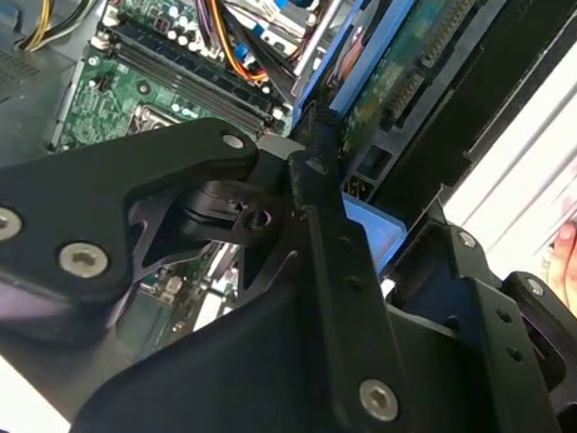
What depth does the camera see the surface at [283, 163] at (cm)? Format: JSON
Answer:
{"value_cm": 12.3}
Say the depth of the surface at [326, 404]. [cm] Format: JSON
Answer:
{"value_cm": 6.6}
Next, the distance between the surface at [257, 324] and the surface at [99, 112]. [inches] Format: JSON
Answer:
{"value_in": 15.7}
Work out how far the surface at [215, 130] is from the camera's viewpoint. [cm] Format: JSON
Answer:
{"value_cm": 11.4}
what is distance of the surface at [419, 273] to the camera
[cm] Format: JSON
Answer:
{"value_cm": 12.8}
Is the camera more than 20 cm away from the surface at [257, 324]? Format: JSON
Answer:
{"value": false}
